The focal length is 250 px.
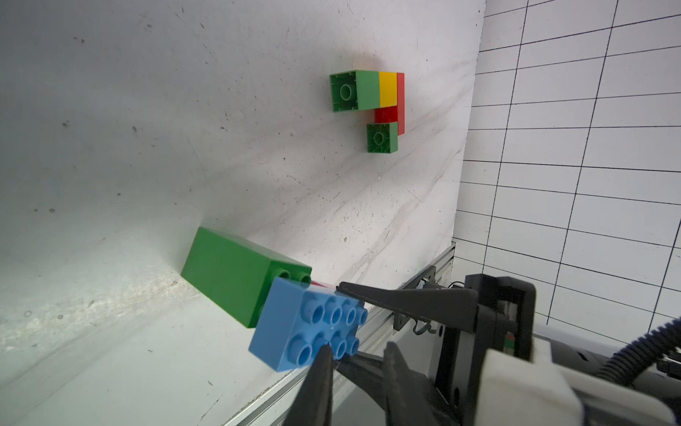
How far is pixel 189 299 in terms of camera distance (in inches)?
6.63

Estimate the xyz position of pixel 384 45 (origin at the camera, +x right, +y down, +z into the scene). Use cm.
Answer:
(5.4, -19.0, 29.9)

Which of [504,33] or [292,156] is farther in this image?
[504,33]

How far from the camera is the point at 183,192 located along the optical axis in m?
0.155

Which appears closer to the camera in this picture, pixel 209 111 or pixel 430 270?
pixel 209 111

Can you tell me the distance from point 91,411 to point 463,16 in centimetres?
71.2

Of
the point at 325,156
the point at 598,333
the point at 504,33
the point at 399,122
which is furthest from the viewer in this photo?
the point at 504,33

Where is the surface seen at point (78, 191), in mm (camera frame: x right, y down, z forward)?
(-122, -10, 121)

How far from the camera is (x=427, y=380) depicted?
0.156m

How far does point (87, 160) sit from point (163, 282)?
7.2 cm

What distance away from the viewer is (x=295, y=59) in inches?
7.98

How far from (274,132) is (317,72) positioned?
71 mm

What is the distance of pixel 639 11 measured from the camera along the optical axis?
0.487 m

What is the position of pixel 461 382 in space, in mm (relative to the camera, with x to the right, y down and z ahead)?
(62, 82, 126)

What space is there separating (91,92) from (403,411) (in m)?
0.173

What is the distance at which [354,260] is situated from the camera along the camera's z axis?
1.055ft

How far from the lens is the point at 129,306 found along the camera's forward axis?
14.3 centimetres

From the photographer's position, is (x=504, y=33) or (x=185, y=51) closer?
(x=185, y=51)

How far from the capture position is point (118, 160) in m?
0.130

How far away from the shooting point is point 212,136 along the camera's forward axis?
0.535ft

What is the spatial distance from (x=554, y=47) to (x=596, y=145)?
0.240 m

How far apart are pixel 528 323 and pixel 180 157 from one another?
0.210 metres

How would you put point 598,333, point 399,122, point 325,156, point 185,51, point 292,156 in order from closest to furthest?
point 185,51, point 292,156, point 325,156, point 399,122, point 598,333
